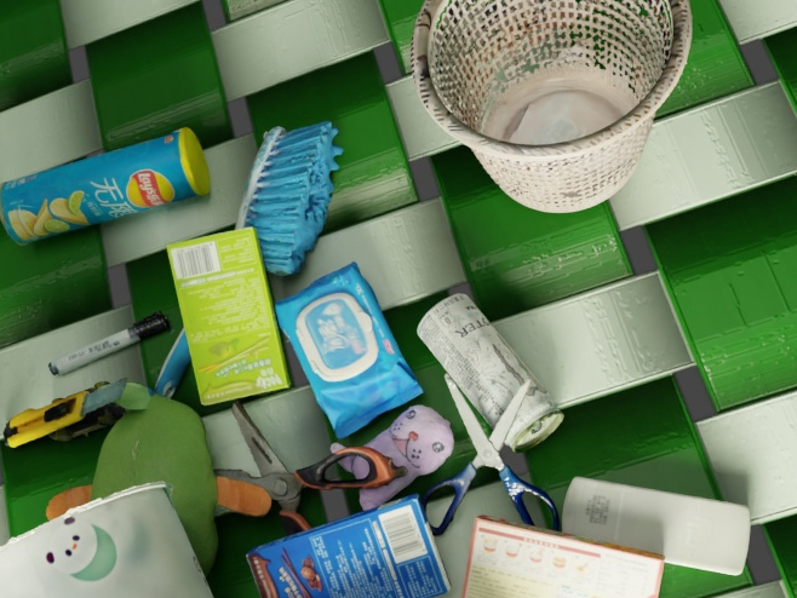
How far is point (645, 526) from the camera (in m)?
0.92
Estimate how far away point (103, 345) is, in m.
1.11
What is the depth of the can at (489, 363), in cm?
98.9
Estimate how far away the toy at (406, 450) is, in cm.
99.4
